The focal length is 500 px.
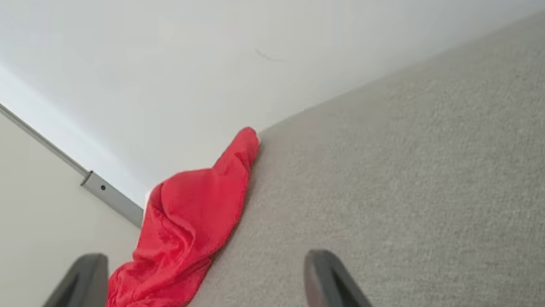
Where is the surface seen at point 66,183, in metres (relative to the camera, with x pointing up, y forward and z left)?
(-0.061, 1.060, 0.455)

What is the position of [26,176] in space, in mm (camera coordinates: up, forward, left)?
(-42, 1007, 519)

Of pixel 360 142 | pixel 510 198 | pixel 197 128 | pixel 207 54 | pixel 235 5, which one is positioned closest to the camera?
pixel 510 198

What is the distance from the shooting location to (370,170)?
339 millimetres

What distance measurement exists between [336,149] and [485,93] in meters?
0.12

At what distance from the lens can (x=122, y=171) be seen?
1101 mm

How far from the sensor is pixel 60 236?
3.306ft

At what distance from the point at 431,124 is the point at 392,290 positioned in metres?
0.13

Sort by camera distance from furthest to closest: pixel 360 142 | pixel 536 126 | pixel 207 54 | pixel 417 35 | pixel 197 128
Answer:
pixel 197 128 → pixel 207 54 → pixel 417 35 → pixel 360 142 → pixel 536 126

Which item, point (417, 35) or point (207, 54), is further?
point (207, 54)

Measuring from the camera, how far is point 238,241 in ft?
1.33

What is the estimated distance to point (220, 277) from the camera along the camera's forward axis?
1.265 feet

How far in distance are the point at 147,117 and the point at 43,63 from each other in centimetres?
22.0

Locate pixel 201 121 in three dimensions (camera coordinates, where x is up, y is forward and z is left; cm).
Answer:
(5.4, 86.0, 12.2)

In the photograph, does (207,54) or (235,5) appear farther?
(207,54)

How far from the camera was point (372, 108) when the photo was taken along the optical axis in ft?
1.37

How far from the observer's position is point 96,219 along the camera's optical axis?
3.531 feet

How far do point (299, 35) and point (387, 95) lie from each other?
0.26 m

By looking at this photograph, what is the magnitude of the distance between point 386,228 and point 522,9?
0.34 metres

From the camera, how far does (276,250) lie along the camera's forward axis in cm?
35.3

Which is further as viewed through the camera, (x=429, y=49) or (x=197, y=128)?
(x=197, y=128)

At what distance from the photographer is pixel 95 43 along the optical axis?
32.65 inches

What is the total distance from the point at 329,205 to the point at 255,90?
434mm
